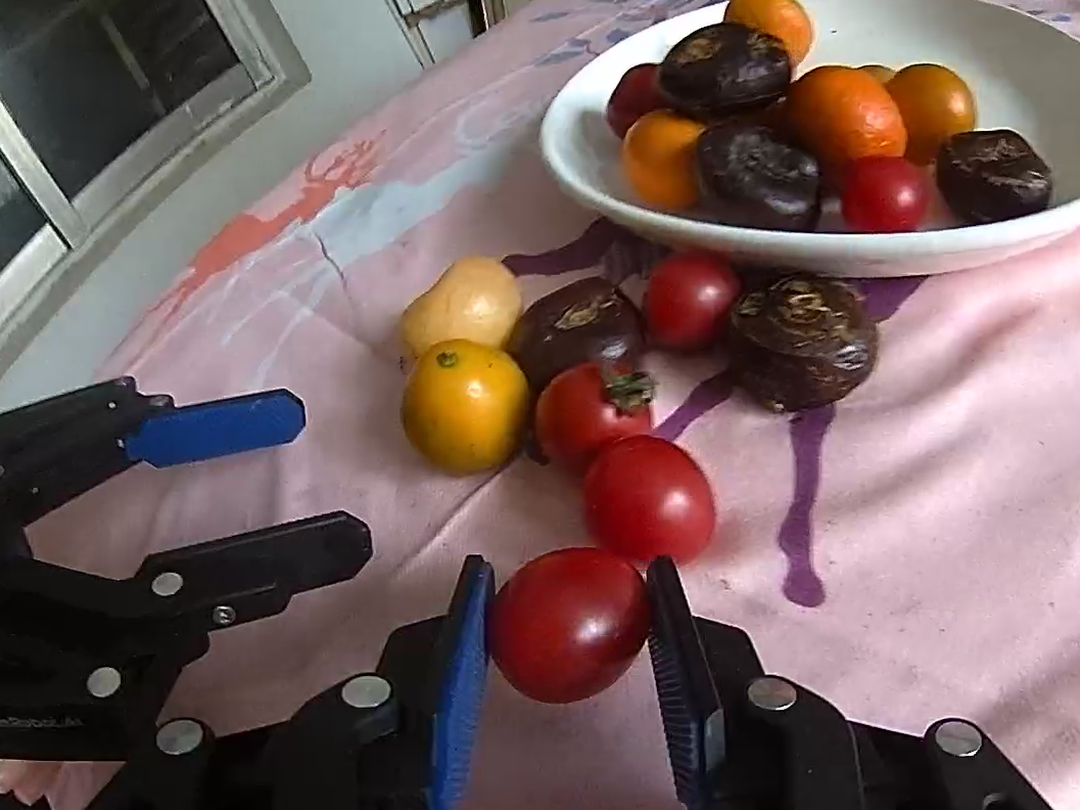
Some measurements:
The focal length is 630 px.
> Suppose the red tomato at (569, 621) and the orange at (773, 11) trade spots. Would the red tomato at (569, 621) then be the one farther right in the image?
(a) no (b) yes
b
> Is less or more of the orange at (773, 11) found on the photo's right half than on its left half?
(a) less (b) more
b
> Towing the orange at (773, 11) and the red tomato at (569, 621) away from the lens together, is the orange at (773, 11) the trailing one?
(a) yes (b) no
b
